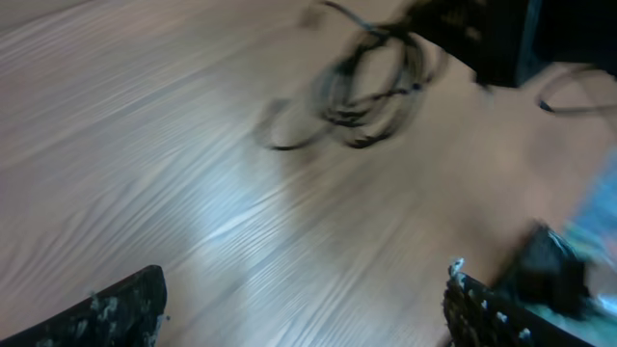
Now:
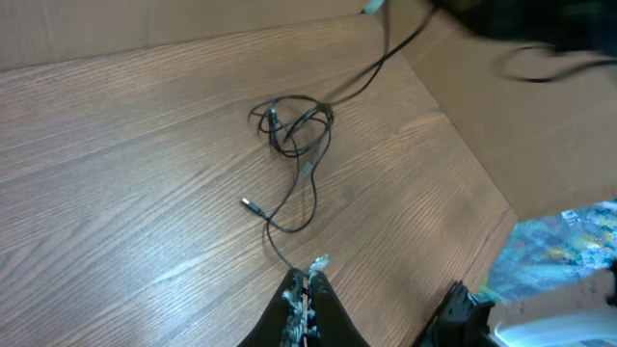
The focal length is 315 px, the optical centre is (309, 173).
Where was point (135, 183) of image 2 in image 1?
[174, 137]
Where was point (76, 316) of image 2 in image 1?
hidden
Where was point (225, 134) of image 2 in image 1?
[262, 71]
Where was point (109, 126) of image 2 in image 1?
[137, 76]
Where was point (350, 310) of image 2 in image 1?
[414, 256]
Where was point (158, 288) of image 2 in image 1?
[212, 244]
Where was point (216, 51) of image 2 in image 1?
out of view
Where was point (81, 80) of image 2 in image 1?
[99, 25]
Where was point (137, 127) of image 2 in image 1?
[166, 74]
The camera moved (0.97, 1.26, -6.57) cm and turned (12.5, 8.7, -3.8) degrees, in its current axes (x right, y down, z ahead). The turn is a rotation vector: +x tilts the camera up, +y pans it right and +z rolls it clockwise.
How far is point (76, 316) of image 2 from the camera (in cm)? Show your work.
Match in image 1: hidden, so can't triangulate
Depth by eye: about 38.7 cm
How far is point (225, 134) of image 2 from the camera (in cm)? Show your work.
Match in image 1: (262, 71)
Lens distortion: small
Without the rotation = (262, 71) rotated by (-12.5, -8.7, 3.8) degrees = (219, 137)
Parallax in x = 219 - 225 = -6 px, too small to triangulate
Depth by eye: about 58.6 cm
